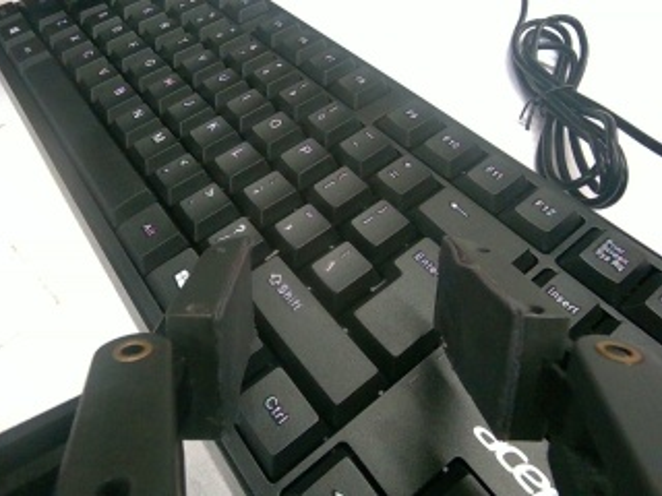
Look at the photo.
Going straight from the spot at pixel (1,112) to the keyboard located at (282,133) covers 0.152 metres.
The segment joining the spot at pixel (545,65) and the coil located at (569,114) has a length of 0.052 metres.
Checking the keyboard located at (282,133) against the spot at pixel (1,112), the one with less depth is the keyboard located at (282,133).
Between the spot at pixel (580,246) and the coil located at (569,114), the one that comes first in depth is the spot at pixel (580,246).
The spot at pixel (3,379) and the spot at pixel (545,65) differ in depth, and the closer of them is the spot at pixel (3,379).
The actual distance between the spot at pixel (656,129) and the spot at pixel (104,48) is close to 0.247 metres.
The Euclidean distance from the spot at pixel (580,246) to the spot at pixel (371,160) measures 0.068 metres.
